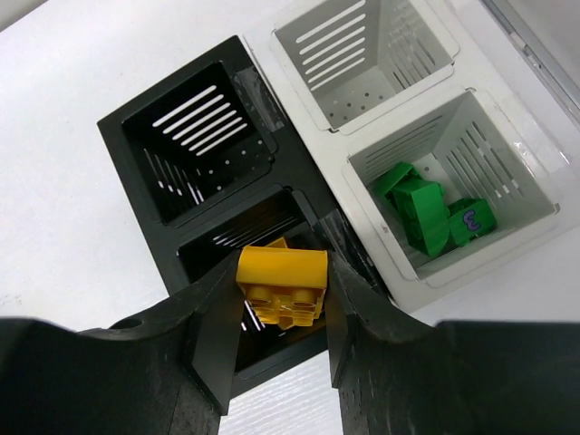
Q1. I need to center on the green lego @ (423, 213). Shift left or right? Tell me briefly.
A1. The answer is right.

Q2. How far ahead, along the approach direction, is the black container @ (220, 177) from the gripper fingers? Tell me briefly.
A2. About 5.9 inches, forward only.

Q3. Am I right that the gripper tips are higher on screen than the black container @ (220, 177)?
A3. No.

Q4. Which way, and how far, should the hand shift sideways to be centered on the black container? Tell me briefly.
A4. Something like 2.5 inches to the left.

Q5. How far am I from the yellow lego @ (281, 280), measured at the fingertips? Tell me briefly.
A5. approx 0.8 inches

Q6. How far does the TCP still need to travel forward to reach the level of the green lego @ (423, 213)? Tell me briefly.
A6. Close to 2.7 inches.

